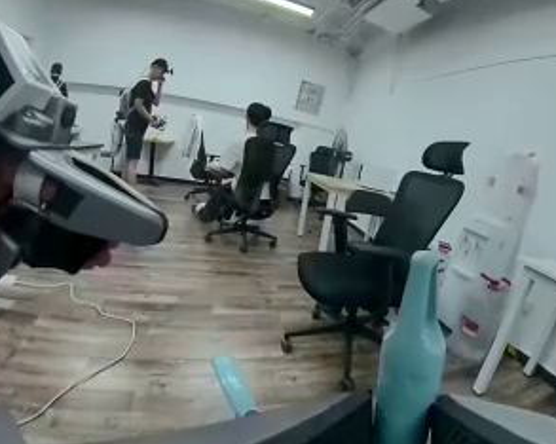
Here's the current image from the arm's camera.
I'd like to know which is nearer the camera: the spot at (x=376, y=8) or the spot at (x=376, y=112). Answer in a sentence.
The closer one is the spot at (x=376, y=8).
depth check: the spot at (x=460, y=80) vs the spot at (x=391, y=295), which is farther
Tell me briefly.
The spot at (x=460, y=80), I'd say.
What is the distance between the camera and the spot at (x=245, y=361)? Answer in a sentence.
I'd say 4.3 ft.
